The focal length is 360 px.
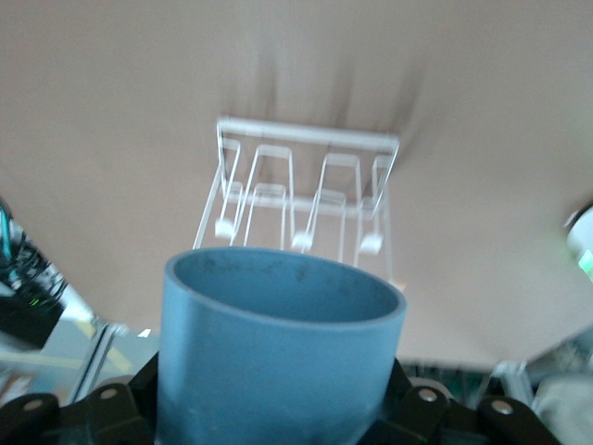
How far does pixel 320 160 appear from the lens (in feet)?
1.60

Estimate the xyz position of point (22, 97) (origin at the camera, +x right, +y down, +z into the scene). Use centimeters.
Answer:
(-34.7, -16.1, 44.7)

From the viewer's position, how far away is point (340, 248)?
24.99 inches

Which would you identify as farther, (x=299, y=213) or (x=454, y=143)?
(x=299, y=213)

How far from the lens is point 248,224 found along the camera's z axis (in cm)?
60.0

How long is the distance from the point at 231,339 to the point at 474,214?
538 mm

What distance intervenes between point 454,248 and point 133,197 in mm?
539

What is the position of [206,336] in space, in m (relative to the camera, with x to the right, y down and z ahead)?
(-0.023, 0.028, 0.090)

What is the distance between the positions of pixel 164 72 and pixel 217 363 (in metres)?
0.40

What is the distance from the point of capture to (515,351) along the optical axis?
92.0 centimetres

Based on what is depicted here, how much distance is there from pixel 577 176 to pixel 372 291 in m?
0.49

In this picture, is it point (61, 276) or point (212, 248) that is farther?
point (61, 276)

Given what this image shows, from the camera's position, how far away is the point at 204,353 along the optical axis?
91mm

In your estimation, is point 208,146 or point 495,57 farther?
point 208,146

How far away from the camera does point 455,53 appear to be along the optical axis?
36.3 centimetres

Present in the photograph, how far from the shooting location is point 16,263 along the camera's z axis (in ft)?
2.38

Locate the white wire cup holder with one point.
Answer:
[306,198]

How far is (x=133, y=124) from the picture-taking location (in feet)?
1.52
